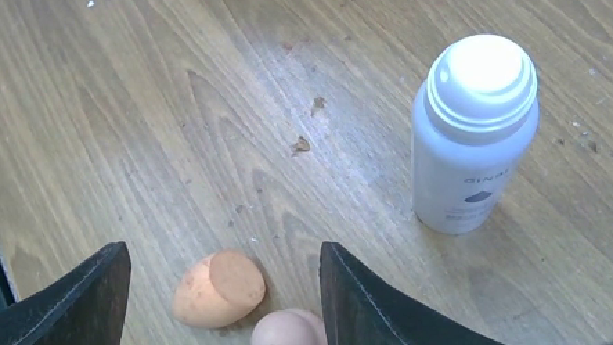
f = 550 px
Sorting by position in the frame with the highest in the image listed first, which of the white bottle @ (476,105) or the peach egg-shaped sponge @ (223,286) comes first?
The white bottle

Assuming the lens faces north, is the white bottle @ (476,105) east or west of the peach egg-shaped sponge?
East

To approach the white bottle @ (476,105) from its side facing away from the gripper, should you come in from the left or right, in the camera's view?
Right

